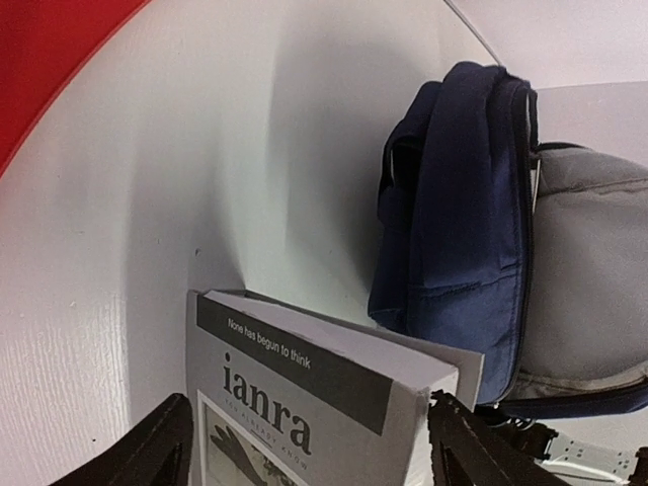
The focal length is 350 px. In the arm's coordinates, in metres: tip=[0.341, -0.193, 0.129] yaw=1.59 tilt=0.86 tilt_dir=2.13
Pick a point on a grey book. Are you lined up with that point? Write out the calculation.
Grey book: pixel (305, 395)
Where the gripper would land if it went straight down: (164, 320)
Offset right in the picture ≈ 0.014 m
Offset up in the picture ≈ -0.008 m
Picture right, in the arm's axes = (cos(yaw), sin(yaw)) = (cos(1.59), sin(1.59)) = (-0.019, 1.000)
Picture up, in the arm's axes = (-sin(yaw), cos(yaw)) = (-1.000, -0.019)
Move = offset right × picture right + offset up × picture up = 0.014 × (-0.019, 1.000) + (-0.008) × (-1.000, -0.019) = (0.008, 0.014) m
Goal = tip + move = (0.341, -0.193) + (0.008, 0.014) = (0.349, -0.179) m
Distance to move = √(0.008² + 0.014²) = 0.016 m
Lined up (within 0.02 m)? 0.016 < 0.02, so yes
